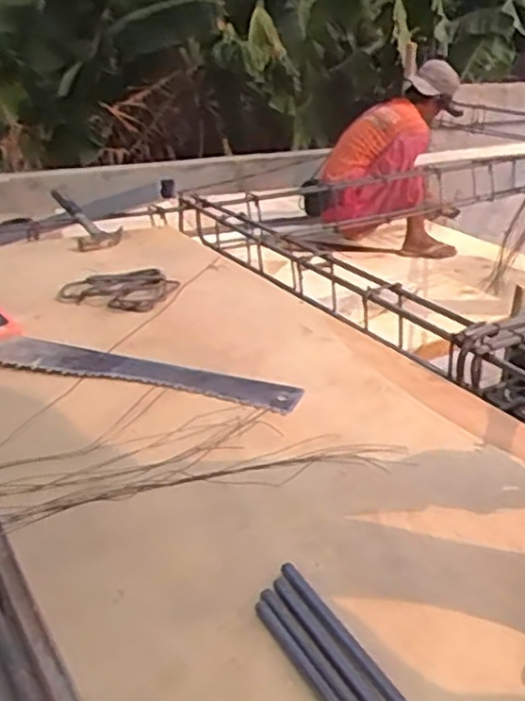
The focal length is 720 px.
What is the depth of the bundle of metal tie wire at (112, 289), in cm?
109.6
